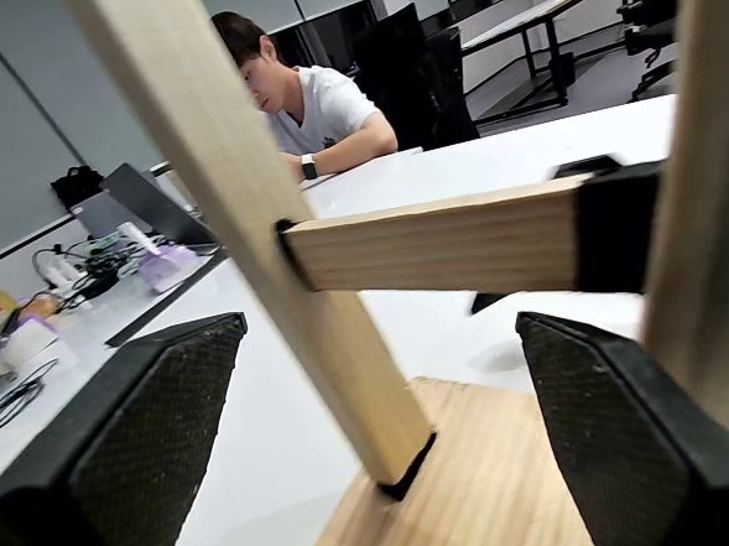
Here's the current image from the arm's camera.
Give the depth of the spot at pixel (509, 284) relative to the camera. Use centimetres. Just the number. 9.8
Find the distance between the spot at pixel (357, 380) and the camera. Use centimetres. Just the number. 15.2
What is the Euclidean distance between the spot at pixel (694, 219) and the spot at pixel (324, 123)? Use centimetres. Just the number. 108.1
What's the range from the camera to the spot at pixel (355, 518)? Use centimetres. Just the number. 16.0
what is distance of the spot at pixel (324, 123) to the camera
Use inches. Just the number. 41.7
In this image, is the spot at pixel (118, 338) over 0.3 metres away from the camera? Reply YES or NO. YES.
